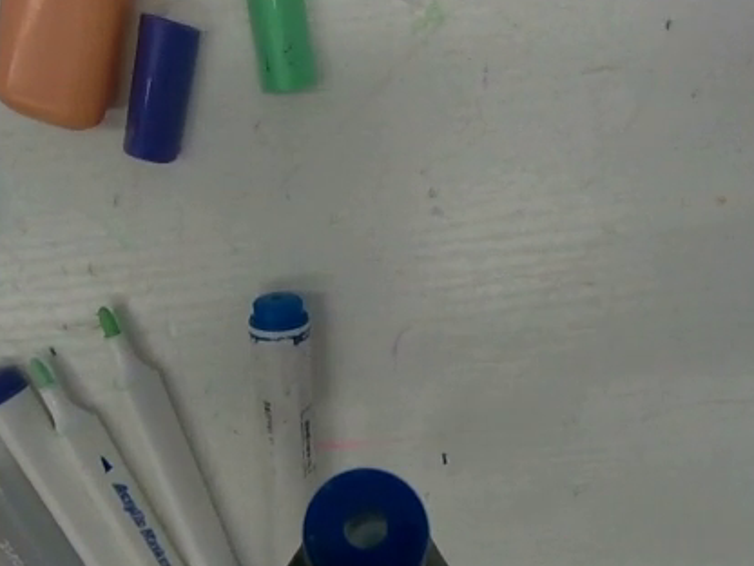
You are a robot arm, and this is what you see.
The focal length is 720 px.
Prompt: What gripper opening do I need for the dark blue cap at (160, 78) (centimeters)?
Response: Approx. 1.2 centimeters.

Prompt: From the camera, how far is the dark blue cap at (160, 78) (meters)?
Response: Approx. 0.154 meters.

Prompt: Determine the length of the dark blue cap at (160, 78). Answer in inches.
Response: Approx. 1.2 inches.

